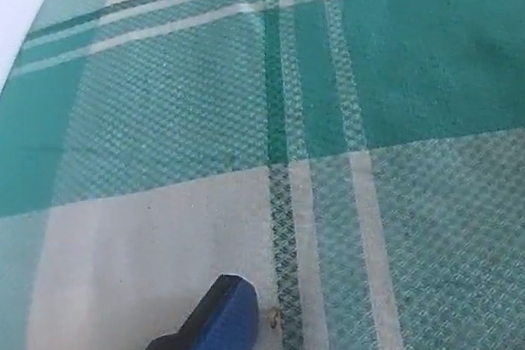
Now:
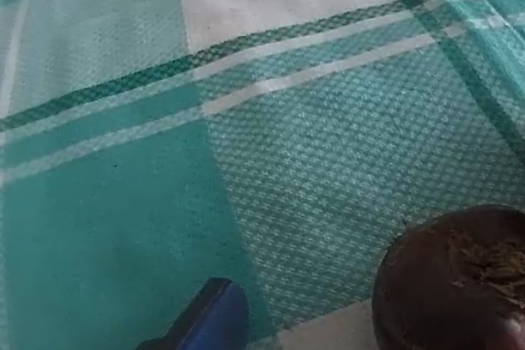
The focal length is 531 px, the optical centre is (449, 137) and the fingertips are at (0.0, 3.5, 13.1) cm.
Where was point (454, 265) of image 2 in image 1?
out of view
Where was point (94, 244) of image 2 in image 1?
[450, 38]
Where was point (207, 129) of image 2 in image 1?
out of view
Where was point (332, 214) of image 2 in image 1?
out of view
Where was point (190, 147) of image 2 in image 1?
out of view
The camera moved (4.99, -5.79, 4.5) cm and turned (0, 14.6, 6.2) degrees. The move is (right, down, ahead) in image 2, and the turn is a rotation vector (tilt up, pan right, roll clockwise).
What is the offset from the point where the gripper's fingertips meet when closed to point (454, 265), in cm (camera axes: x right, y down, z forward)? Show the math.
Same point in image 1: out of view, so can't triangulate
Depth ≈ 10.1 cm
Right of the camera = (x - centre x) * depth / focal length = (454 - 449) * 10.1 / 531 = 0.1 cm
Down from the camera = (y - centre y) * depth / focal length = (265 - 137) * 10.1 / 531 = 2.4 cm
From the fingertips = (right, down, depth) - fingertips = (0.1, 2.4, 10.1) - (0.0, 3.5, 13.1) = (0.1, -1.1, -3.0) cm
Is that point where the fingertips would close? maybe
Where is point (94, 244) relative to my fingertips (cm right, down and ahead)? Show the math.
Same point in image 1: (450, 38)
Lens distortion: too large to triangulate
Depth ≈ 11.7 cm
Right of the camera ≈ -9.5 cm
Down from the camera ≈ 2.8 cm
From the fingertips = (right, down, depth) - fingertips = (-9.5, 2.8, 11.7) - (0.0, 3.5, 13.1) = (-9.5, -0.7, -1.4) cm
Is that point where the fingertips would close? no
